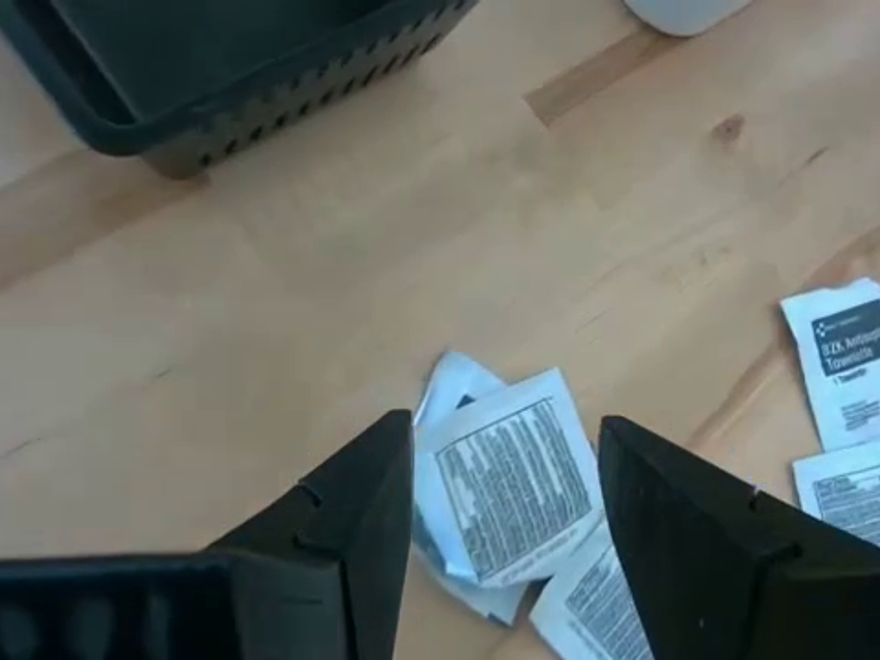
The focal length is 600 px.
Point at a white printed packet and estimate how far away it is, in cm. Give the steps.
Pixel: (851, 347)
Edges: (833, 289), (876, 436)
Size in pixels = √((876 - 833)² + (436 - 289)²) = 153 px
Real size ≈ 5.4 cm
Distance from the camera = focal length · real size / size in pixels = 600 · 5.4 / 153 = 21.2 cm
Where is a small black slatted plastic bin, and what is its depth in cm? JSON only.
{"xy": [175, 76], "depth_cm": 15.0}
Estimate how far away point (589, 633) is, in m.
0.164
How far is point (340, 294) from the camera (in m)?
0.158
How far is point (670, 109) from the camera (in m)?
0.205
